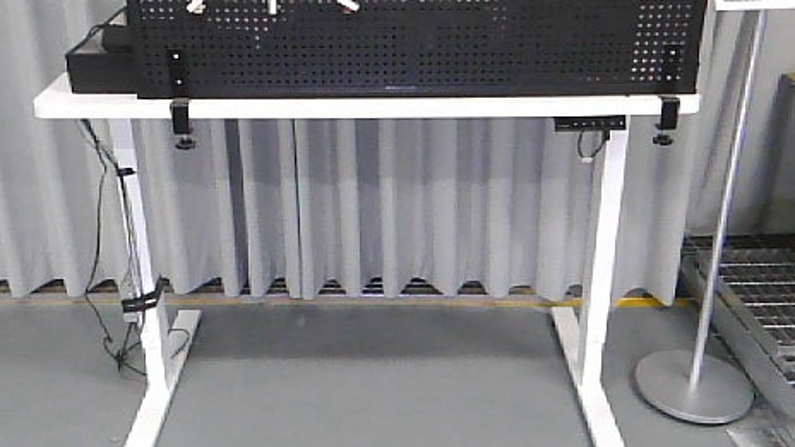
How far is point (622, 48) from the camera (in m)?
1.491
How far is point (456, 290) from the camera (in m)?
2.450
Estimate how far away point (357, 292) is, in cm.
246.0
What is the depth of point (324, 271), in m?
2.483
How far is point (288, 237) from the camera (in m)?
2.372
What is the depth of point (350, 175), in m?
2.312
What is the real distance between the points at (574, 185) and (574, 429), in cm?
68.6
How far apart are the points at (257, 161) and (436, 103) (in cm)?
90.6
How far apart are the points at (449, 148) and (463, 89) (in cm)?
74.2
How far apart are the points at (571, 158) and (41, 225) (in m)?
1.541
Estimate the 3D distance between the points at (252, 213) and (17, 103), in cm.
71.4
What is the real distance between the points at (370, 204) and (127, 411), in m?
0.851
